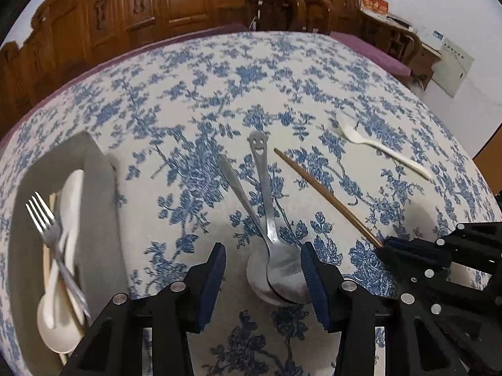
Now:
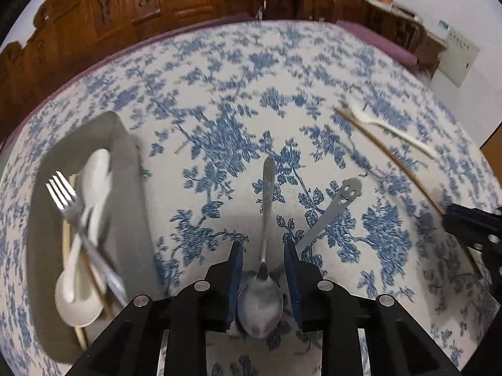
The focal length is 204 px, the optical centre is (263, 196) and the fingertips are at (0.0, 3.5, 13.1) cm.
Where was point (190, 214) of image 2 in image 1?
[164, 247]
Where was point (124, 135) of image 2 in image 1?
[98, 157]
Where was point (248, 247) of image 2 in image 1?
[224, 286]
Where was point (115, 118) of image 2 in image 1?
[89, 138]
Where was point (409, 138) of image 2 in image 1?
[403, 158]
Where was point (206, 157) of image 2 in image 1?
[182, 184]
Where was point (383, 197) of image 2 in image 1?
[374, 228]
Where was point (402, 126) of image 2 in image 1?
[396, 145]
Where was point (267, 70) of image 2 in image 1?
[254, 84]
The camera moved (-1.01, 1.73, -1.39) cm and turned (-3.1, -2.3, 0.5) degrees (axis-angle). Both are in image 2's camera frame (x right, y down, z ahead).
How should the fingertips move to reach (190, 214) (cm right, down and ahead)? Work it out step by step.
Same point in image 1: (164, 247)
Lens distortion: too large to triangulate
Depth by eye: about 15.6 cm
Right of the camera: about -5.9 cm
Down from the camera: about 1.4 cm
Offset = (right, down, depth) - fingertips = (-5.9, 1.4, 15.6) - (0.0, 3.5, 13.1) = (-5.9, -2.1, 2.5) cm
If I closed now, would that point be between the fingertips? no
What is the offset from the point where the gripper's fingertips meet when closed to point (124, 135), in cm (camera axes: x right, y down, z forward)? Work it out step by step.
Same point in image 1: (98, 157)
Lens distortion: too large to triangulate
Depth by eye: about 14.6 cm
Right of the camera: about -12.6 cm
Down from the camera: about -5.5 cm
Offset = (right, down, depth) - fingertips = (-12.6, -5.5, 14.6) - (0.0, 3.5, 13.1) = (-12.6, -9.0, 1.5) cm
If I closed now, would that point be between the fingertips? no
